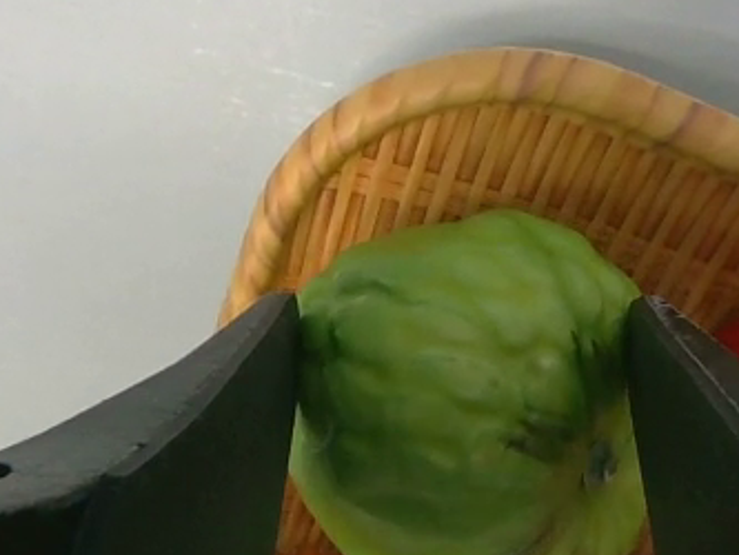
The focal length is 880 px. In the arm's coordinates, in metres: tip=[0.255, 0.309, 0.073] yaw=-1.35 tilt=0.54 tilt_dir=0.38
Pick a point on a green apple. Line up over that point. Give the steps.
Green apple: pixel (462, 418)
Where the gripper would land: (454, 296)
Error right in the picture ≈ 0.004 m
Error up in the picture ≈ -0.009 m
Picture right, in the arm's axes = (cos(yaw), sin(yaw)) = (cos(-1.35), sin(-1.35)) = (0.219, -0.976)
Picture up, in the arm's axes = (-sin(yaw), cos(yaw)) = (0.976, 0.219)
Move = error right × picture right + error up × picture up = 0.004 × (0.219, -0.976) + (-0.009) × (0.976, 0.219) = (-0.008, -0.006) m
Goal = tip + move = (0.255, 0.309) + (-0.008, -0.006) = (0.247, 0.303) m
Length of the move = √((-0.008)² + (-0.006)²) = 0.010 m
Lined up to begin with (within 0.02 m)? 0.010 < 0.02, so yes
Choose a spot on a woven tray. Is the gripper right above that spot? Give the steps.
Woven tray: pixel (640, 107)
Where the gripper would land: (454, 296)
Error right in the picture ≈ 0.032 m
Error up in the picture ≈ 0.026 m
Picture right, in the arm's axes = (cos(yaw), sin(yaw)) = (cos(-1.35), sin(-1.35)) = (0.219, -0.976)
Picture up, in the arm's axes = (-sin(yaw), cos(yaw)) = (0.976, 0.219)
Move = error right × picture right + error up × picture up = 0.032 × (0.219, -0.976) + 0.026 × (0.976, 0.219) = (0.032, -0.026) m
Goal = tip + move = (0.255, 0.309) + (0.032, -0.026) = (0.287, 0.283) m
Length of the move = √(0.032² + (-0.026)²) = 0.041 m
Lined up (within 0.02 m)? 0.041 ≥ 0.02, so no
